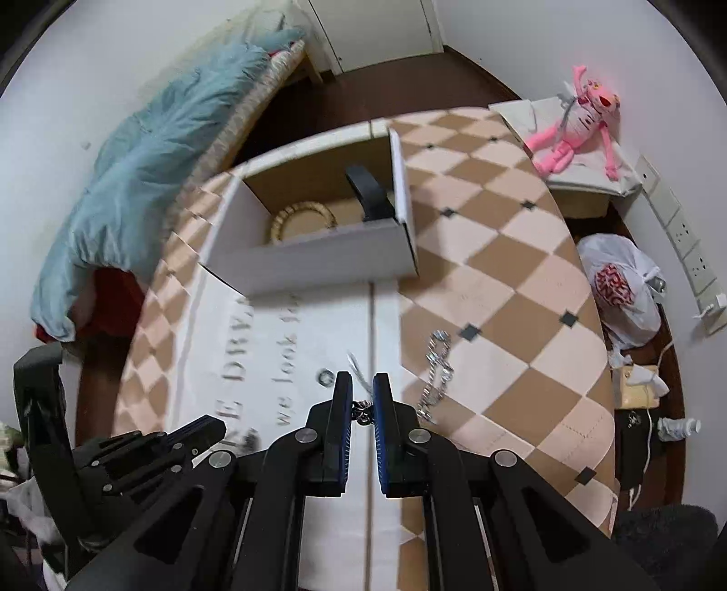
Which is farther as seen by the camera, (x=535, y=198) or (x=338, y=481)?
(x=535, y=198)

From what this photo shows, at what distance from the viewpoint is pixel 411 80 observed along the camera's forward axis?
1306mm

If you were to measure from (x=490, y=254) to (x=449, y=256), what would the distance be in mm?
36

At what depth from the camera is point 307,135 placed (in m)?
1.275

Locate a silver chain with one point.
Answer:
(362, 415)

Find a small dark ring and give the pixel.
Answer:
[325,376]

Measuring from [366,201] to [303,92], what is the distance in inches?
88.17

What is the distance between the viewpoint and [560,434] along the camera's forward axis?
14.4 centimetres

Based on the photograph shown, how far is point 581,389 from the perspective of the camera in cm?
15.0

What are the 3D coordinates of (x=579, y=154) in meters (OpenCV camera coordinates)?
(0.604, -0.430, 0.510)

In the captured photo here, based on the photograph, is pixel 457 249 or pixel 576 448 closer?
pixel 576 448

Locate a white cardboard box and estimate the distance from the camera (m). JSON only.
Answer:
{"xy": [314, 264], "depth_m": 0.218}

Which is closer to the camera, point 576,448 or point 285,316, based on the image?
point 576,448

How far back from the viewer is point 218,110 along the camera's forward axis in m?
0.572

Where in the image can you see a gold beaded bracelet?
[301,217]

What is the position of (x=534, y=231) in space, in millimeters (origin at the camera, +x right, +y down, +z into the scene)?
(156, -70, 211)

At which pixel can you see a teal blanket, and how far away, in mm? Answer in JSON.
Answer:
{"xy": [149, 172], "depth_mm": 401}

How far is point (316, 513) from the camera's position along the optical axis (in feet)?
0.564

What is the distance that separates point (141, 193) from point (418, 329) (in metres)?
0.552

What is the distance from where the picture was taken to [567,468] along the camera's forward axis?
131mm

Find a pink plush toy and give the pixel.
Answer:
[582, 122]

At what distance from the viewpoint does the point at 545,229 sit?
8.19 inches

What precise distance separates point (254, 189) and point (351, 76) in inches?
82.36
